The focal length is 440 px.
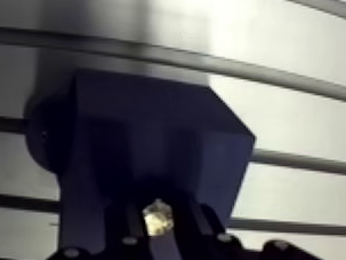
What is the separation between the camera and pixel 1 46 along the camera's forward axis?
0.692 ft

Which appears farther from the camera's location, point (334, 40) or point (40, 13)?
point (334, 40)

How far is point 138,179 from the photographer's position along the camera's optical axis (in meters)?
0.17

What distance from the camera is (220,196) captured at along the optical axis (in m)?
0.19

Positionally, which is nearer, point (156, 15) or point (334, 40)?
point (156, 15)

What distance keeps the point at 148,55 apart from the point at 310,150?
121 millimetres

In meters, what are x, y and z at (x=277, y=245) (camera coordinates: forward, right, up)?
(0.138, 0.035, -0.037)

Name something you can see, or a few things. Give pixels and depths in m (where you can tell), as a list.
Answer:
- bolt (156, 217)
- block (153, 142): 0.171 m

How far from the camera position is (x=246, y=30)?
0.772ft

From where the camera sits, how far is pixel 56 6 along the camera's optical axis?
209mm

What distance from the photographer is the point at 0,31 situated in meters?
0.21

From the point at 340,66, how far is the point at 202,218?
154 mm

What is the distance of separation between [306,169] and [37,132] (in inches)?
6.81

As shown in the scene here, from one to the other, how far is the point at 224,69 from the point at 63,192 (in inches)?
4.73

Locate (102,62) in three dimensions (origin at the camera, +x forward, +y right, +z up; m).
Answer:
(0.226, -0.036, 0.035)

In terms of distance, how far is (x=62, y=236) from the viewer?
0.586 feet

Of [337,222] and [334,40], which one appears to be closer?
[334,40]

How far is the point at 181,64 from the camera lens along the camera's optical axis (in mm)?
240
